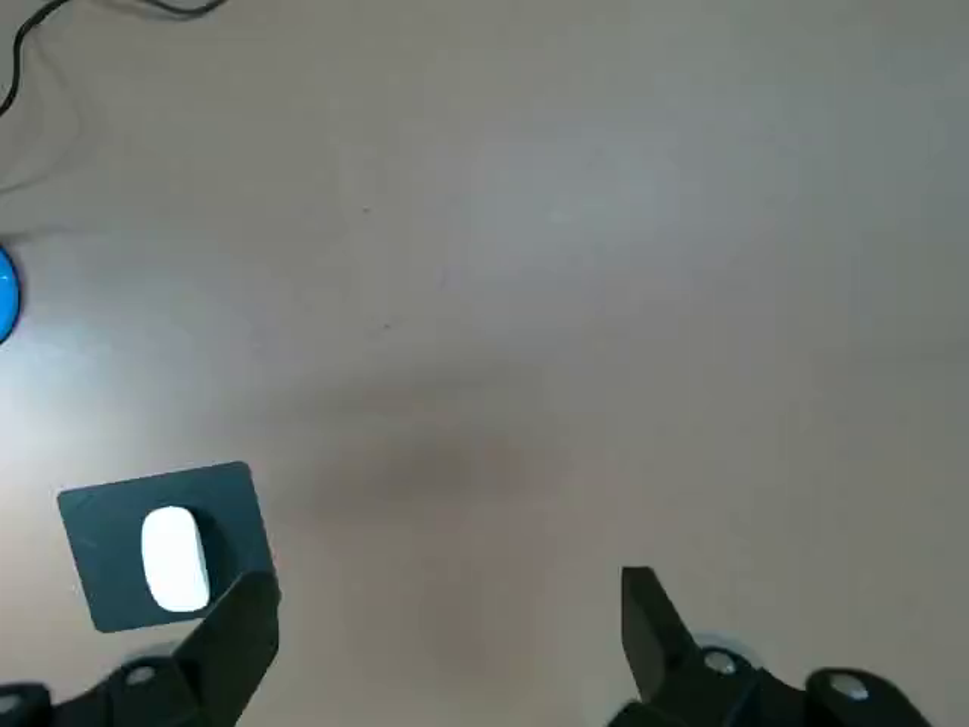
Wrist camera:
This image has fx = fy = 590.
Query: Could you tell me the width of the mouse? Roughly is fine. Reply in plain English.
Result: 6 centimetres, roughly.
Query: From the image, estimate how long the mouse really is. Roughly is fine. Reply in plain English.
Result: Approximately 11 centimetres.
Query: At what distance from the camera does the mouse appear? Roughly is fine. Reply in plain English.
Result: The camera is 59 centimetres from the mouse.
